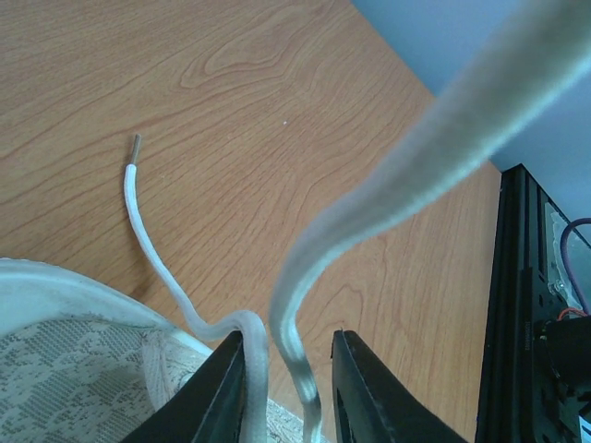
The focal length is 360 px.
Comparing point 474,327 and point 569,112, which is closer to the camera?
point 474,327

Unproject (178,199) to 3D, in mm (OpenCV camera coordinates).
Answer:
(-64, -13, 203)

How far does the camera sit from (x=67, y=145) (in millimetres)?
180

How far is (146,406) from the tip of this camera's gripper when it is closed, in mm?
65

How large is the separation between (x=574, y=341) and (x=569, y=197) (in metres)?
0.332

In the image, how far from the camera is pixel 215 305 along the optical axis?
19.0 centimetres

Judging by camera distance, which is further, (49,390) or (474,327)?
(474,327)

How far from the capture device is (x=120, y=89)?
0.211 meters

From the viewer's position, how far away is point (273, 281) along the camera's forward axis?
0.707ft

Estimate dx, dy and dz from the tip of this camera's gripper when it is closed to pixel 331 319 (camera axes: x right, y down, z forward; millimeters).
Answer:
(24, 27, 133)

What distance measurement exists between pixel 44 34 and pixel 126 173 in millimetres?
94

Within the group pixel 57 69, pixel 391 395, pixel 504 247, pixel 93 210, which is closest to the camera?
pixel 391 395

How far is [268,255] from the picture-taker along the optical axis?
0.728 feet

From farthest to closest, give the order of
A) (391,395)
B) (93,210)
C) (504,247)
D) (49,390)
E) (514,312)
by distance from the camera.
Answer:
(504,247)
(514,312)
(93,210)
(49,390)
(391,395)

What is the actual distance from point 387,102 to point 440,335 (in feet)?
0.813

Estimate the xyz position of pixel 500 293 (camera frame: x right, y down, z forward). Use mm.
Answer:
(211, 72, 364)

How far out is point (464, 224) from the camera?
380 millimetres

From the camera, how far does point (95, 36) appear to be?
21.7cm

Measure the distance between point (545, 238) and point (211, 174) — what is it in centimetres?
47.5

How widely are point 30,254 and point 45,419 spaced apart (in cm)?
7.6

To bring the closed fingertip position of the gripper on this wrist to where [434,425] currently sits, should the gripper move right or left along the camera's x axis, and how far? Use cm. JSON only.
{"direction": "right", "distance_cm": 2.1}

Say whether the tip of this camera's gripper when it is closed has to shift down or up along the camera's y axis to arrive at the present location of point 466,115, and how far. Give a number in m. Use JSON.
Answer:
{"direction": "up", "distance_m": 0.052}

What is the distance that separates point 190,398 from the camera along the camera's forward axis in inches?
2.44

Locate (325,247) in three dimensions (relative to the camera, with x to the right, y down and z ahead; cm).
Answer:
(0.8, 0.6, 8.7)

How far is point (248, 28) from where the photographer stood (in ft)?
1.010

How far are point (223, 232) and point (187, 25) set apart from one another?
0.548ft

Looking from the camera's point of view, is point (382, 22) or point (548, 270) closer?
point (548, 270)
